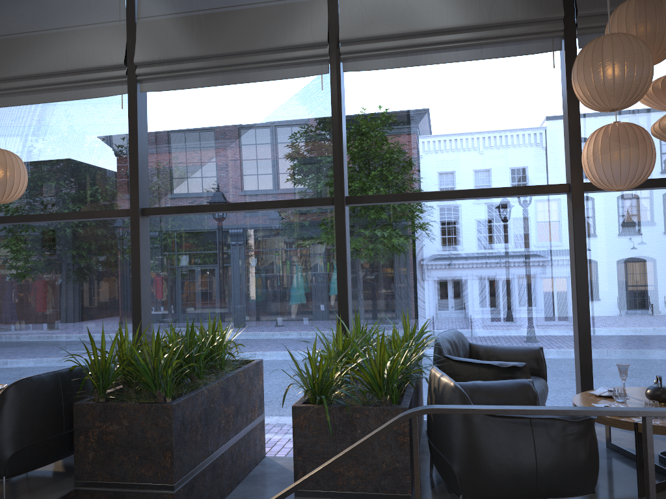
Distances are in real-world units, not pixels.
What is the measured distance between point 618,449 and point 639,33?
2.83m

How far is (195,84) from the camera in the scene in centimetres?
567

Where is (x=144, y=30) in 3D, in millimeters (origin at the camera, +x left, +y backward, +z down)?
(1887, -5760, -2192)

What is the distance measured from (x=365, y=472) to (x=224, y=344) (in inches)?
76.4

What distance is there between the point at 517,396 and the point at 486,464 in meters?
0.91

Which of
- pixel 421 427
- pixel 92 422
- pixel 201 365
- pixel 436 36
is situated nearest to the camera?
pixel 92 422

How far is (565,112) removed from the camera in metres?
5.04

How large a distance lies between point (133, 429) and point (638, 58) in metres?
3.85

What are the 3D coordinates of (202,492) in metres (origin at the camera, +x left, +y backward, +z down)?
(0.91, -4.01, 1.69)

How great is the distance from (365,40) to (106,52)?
2630 mm

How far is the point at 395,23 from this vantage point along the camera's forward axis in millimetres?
5236

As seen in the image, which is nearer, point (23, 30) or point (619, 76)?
point (619, 76)

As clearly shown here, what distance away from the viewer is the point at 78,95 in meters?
5.91

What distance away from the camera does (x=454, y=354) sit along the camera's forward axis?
4.62m

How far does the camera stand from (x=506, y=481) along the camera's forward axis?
2893 mm

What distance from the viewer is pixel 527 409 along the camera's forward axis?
1.97 meters

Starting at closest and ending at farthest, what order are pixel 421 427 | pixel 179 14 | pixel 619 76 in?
pixel 619 76 < pixel 421 427 < pixel 179 14

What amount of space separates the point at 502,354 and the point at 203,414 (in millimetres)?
2470

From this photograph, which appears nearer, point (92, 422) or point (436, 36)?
point (92, 422)

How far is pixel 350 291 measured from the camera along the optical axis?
5436mm

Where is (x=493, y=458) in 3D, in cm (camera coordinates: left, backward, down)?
(-81, -291, 105)

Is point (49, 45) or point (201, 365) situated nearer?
point (201, 365)

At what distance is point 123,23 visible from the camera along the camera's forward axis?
5815 mm
